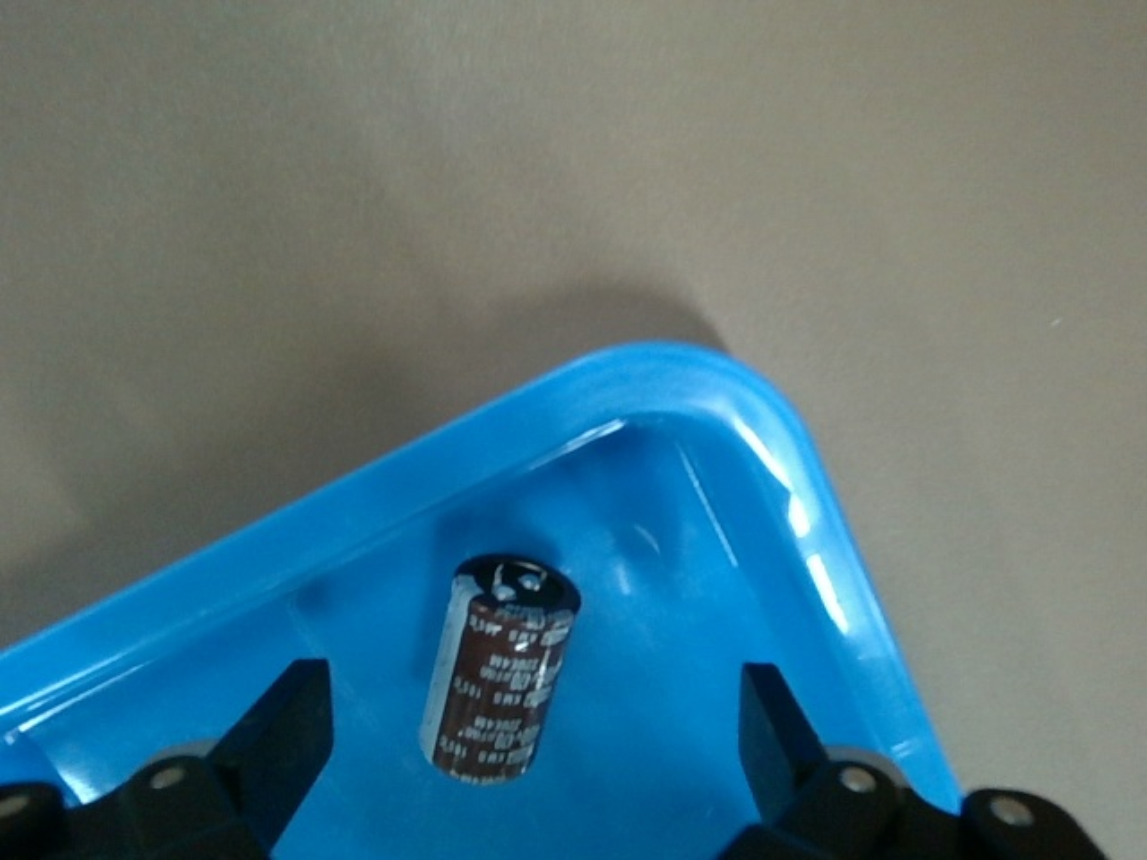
Q: Would you mind estimating how wide the dark brown capacitor at (x=499, y=670) is, in meters? Just the number.
A: 0.028
Q: Whats the length of the dark brown capacitor at (x=499, y=670)
Give it in meters. Just the number.
A: 0.052
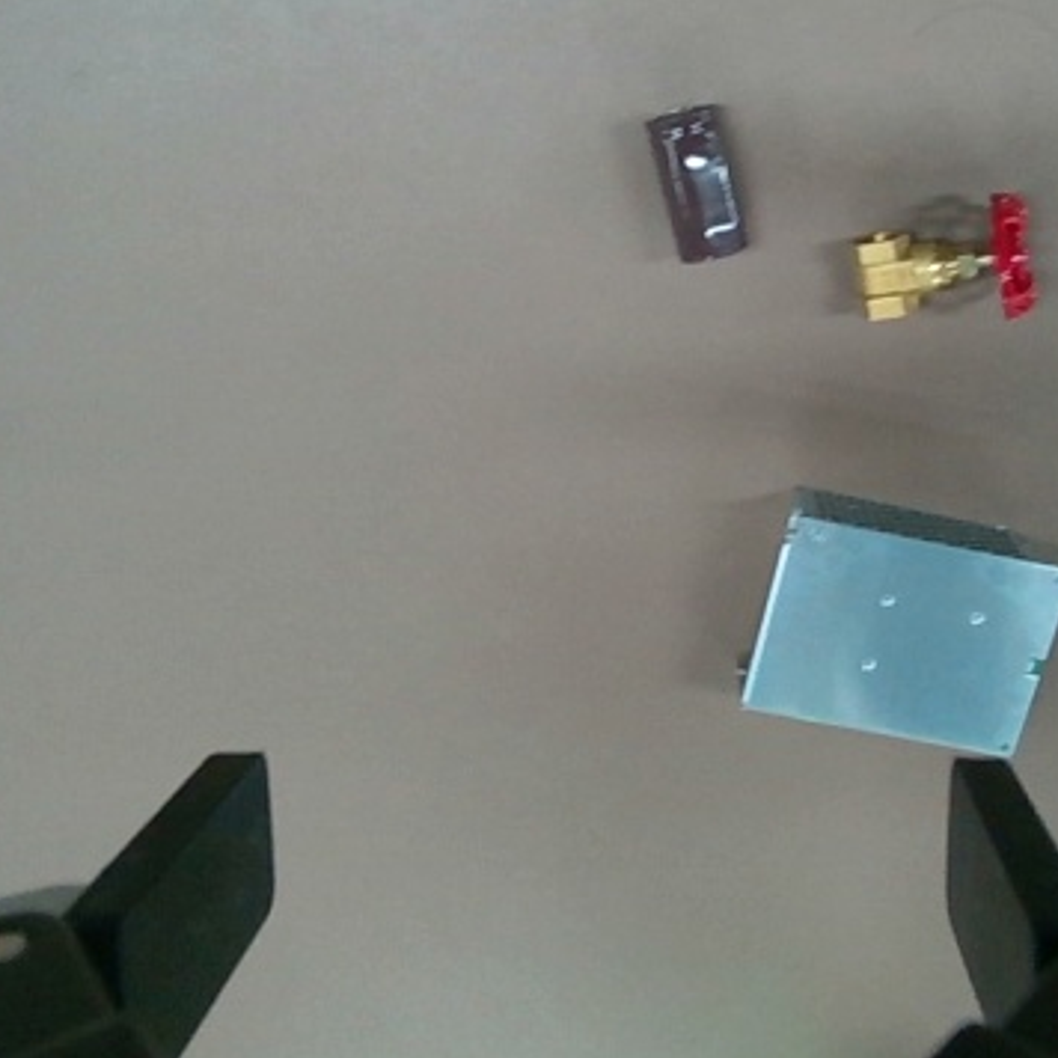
Q: Would you mind estimating how wide the metal box at (x=907, y=640) is, in meters? Just the number.
A: 0.130
